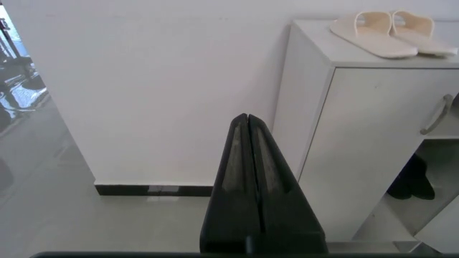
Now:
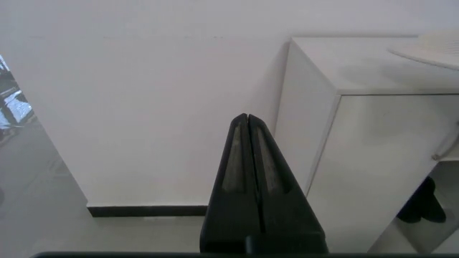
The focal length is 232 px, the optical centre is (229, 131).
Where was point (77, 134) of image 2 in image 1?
[88, 112]
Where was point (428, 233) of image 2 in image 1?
[418, 212]
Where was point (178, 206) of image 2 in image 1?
[181, 186]
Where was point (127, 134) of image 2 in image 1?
[135, 113]
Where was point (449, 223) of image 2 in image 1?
[438, 201]
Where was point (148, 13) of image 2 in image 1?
out of view
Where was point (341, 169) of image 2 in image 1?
[336, 140]
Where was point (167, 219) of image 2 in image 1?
[171, 199]
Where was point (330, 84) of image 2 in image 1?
[327, 58]
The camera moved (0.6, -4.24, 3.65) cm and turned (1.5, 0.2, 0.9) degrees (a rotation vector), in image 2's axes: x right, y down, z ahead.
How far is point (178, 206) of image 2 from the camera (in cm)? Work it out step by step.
Match in image 1: (181, 186)
Lens distortion: small
With the camera's turn undone = (181, 186) rotated by (-1.5, -0.2, -0.9) degrees = (181, 193)
Shift in y = 193 − 206 = -13 px
Pixels from centre = 193 − 131 = 62 px
Depth = (focal length × move down − pixels from centre × move ahead) ÷ shift = (232 × (-4.24) − 62 × 3.65) ÷ (-13) = (-983.68 − 226.3) ÷ (-13) = -1209.98 ÷ (-13) = 93.1 cm
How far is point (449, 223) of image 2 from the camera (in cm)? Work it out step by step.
Match in image 1: (438, 201)
Lens distortion: small
With the camera's turn undone = (438, 201) rotated by (-1.5, -0.2, -0.9) degrees = (439, 204)
Shift in y = 204 − 223 = -19 px
Pixels from centre = 204 − 131 = 73 px
Depth = (focal length × move down − pixels from centre × move ahead) ÷ shift = (232 × (-4.24) − 73 × 3.65) ÷ (-19) = (-983.68 − 266.45) ÷ (-19) = -1250.13 ÷ (-19) = 65.8 cm
